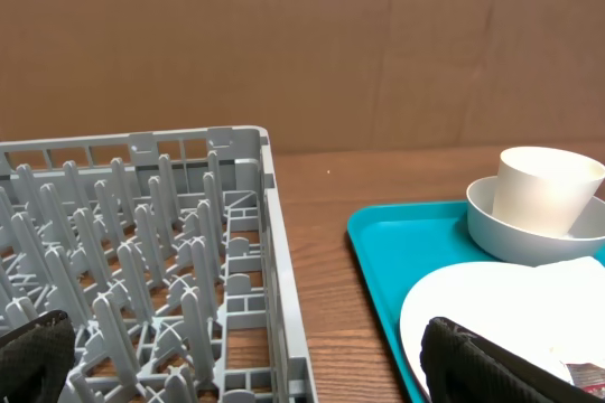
> need to line the fingers up with the white bowl seen at (515, 245), which way, left or right?
right
> how far sideways is the cup from the tool tip
In centimetres, please.
right by 25.7
> How far in the gripper's pointing direction does the cup lie beyond the fingertips (centimetres)? Digits only.
21.4
> How far is it, along the gripper's heading, from the fingertips to the white bowl seen at (515, 245) (centimetres)? Digits only.
20.2
